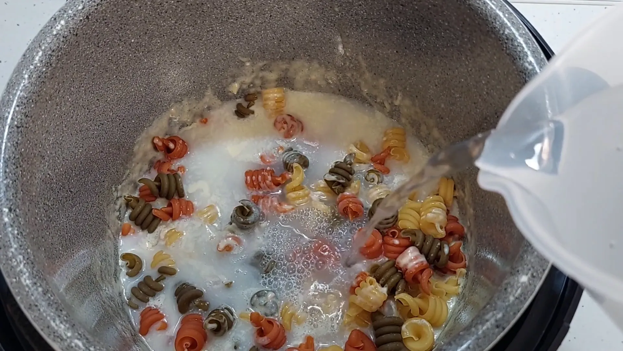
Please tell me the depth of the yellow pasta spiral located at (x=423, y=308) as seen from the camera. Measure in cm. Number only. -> 41.2
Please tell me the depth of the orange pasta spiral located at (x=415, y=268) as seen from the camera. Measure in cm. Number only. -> 41.9
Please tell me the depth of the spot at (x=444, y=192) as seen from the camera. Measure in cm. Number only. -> 45.0
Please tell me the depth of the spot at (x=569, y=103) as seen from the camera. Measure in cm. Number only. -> 32.9
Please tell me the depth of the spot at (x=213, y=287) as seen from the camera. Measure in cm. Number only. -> 44.5
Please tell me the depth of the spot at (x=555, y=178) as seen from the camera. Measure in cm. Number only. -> 31.8
